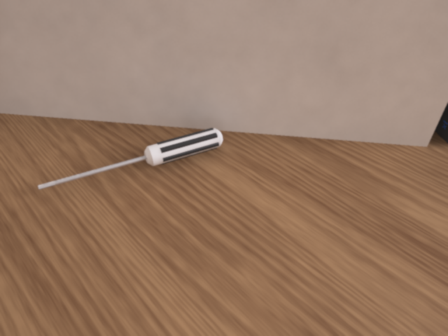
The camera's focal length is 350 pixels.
The estimated depth of the screwdriver at [162, 152] from the camera is 245 millimetres.
The spot at pixel [146, 122] appears at a camera distance of 294 millimetres.
The straight-line distance between the screwdriver at [162, 152] and the spot at pixel [82, 311] is 114 millimetres.
For the spot at pixel [148, 142] versus the spot at pixel [381, 61], the deeper object is the spot at pixel [148, 142].
Between the spot at pixel [194, 21] and the spot at pixel [82, 311], the one lying at greater depth is the spot at pixel [194, 21].
